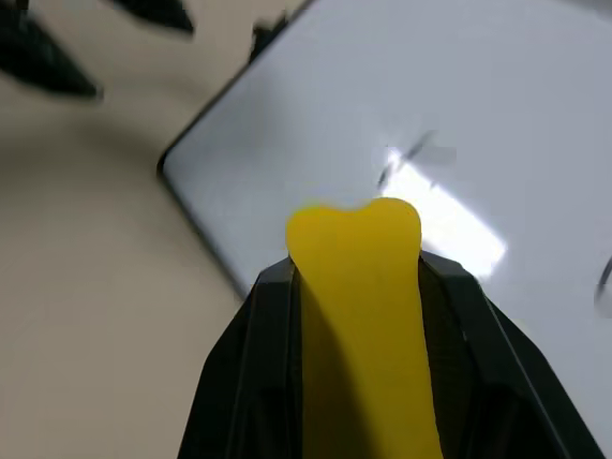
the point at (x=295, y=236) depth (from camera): 3.7 in
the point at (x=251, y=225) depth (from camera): 8.1 in
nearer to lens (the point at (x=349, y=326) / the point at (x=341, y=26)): the point at (x=349, y=326)
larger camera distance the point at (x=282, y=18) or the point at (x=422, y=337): the point at (x=282, y=18)
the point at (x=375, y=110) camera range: 7.7 in
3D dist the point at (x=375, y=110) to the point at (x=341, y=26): 2.3 in
